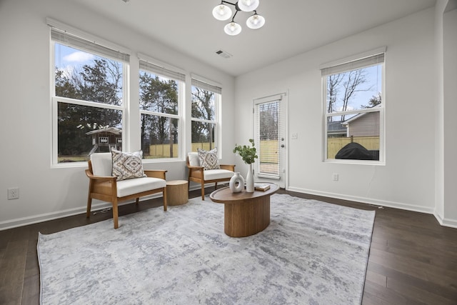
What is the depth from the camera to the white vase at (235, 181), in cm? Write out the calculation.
Opposite edges: (236, 172), (236, 192)
Physical size parallel to the image plane ≈ 23.4 cm
Size in the image = 192 − 172 = 20 px
Focal length ≈ 190 px
Depth = focal length × physical size / size in the image = 190 × 23.4 / 20 = 222.3 cm
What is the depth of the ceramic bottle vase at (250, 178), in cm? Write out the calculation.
Opposite edges: (249, 164), (249, 192)
Physical size parallel to the image plane ≈ 32.3 cm
Size in the image = 192 − 164 = 28 px
Depth = focal length × physical size / size in the image = 190 × 32.3 / 28 = 219.2 cm
